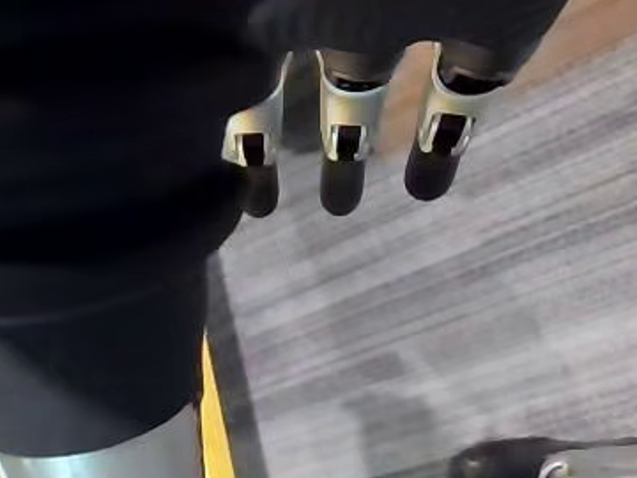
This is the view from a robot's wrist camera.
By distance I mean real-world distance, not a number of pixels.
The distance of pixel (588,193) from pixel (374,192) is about 226mm.
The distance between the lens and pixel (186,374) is 68mm.
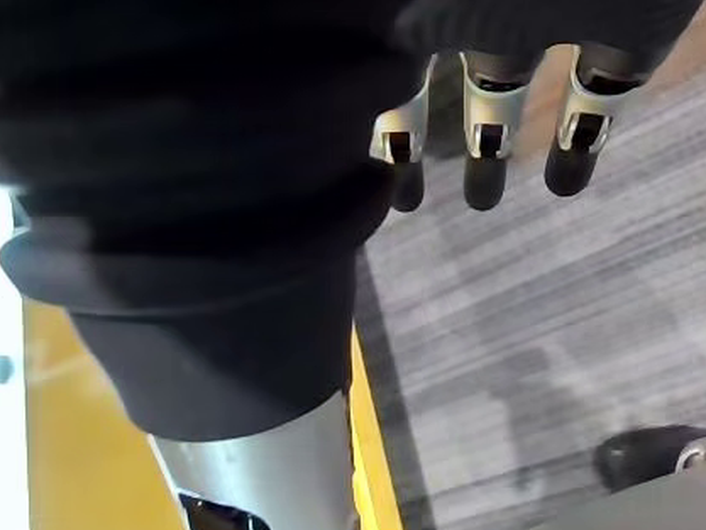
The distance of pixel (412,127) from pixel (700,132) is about 565mm.
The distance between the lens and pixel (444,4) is 64mm.
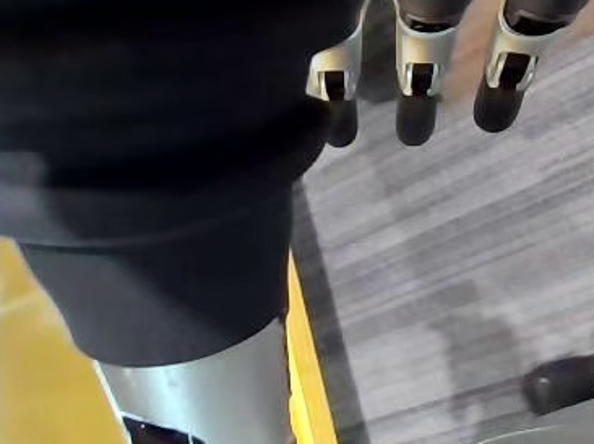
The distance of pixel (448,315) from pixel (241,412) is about 563mm.
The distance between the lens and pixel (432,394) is 579mm.
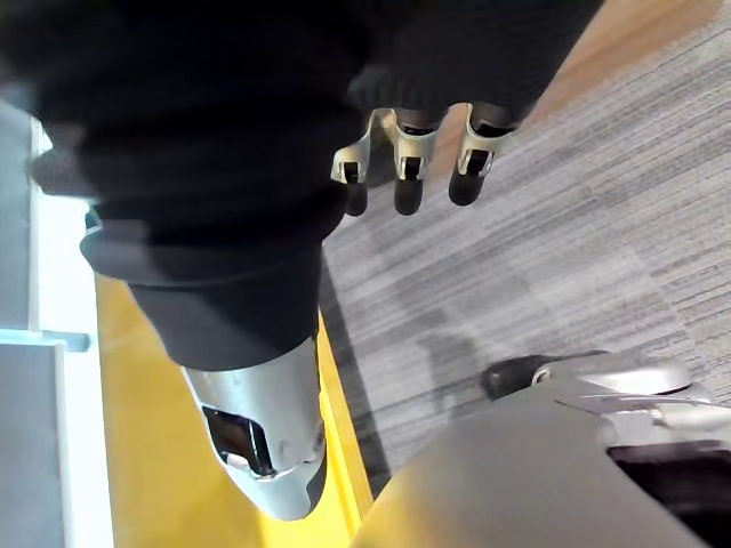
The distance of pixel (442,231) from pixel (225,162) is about 625mm.
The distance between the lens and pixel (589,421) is 91mm.
